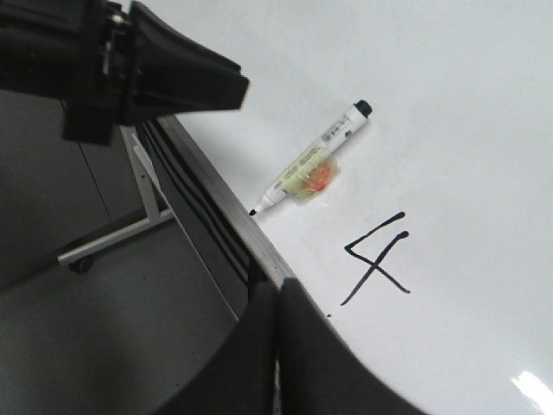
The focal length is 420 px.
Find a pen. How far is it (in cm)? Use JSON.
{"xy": [356, 116], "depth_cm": 31.3}
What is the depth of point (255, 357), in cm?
7.6
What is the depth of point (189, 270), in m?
1.295
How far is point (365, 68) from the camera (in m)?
0.343
